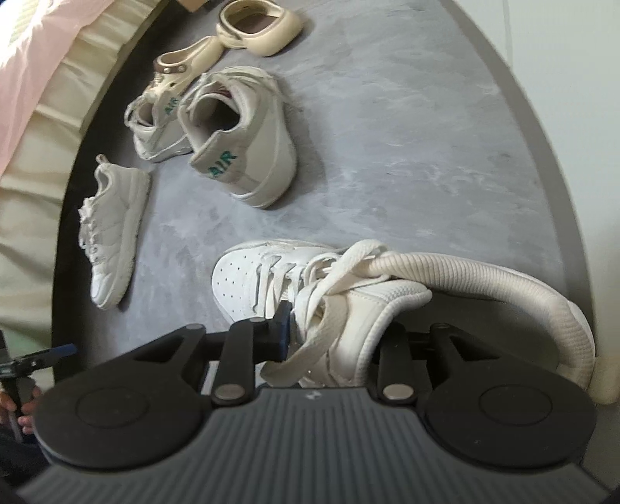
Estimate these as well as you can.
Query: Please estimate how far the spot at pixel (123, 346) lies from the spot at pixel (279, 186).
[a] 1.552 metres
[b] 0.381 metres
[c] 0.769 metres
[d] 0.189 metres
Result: [b]
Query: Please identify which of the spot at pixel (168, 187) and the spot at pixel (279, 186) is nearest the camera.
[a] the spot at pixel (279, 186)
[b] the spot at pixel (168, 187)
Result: [a]
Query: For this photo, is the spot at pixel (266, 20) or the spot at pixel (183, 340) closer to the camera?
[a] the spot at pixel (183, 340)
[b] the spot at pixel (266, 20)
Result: [a]
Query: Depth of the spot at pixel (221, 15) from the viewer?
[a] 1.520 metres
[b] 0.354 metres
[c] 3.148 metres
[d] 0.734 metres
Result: [b]
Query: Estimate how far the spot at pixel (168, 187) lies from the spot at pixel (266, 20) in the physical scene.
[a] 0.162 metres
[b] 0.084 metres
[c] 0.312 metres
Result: [c]
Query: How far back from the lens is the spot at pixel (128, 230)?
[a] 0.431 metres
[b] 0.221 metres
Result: [a]
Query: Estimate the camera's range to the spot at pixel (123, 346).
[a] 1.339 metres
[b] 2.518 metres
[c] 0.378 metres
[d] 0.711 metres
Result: [c]
